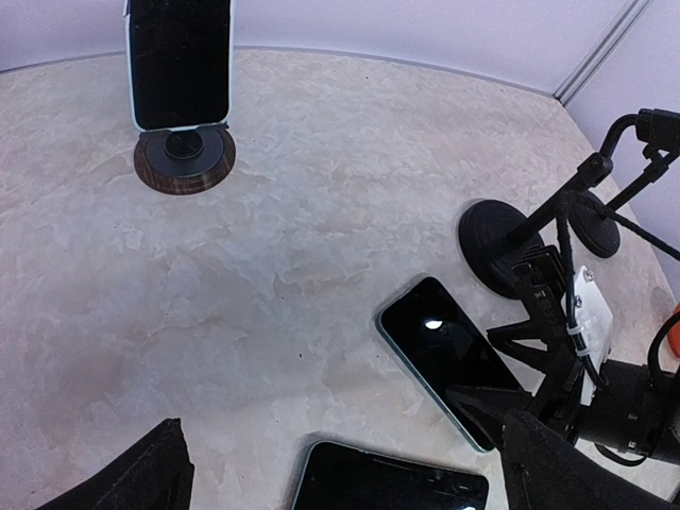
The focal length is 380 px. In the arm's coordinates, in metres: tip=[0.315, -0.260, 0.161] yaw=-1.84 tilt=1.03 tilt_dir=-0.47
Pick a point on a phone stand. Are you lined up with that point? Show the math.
Phone stand: at (189, 162)
Spot straight below the gripper: (271, 450)
Gap right in the image ≈ -0.089 m
Gap up in the image ≈ 0.218 m
Image right, in the arm's axes = (cos(yaw), sin(yaw)) = (cos(-1.84), sin(-1.84)) = (-0.266, -0.964)
Image up, in the arm's axes = (-sin(yaw), cos(yaw)) = (0.964, -0.266)
Move = gap right × image right + gap up × image up = -0.089 × (-0.266, -0.964) + 0.218 × (0.964, -0.266) = (0.234, 0.028) m
Target = tip + move = (0.315, -0.260) + (0.234, 0.028) = (0.549, -0.232) m
Distance to move = √(0.234² + 0.028²) = 0.236 m
Lined up (within 0.02 m)? 0.236 ≥ 0.02, so no
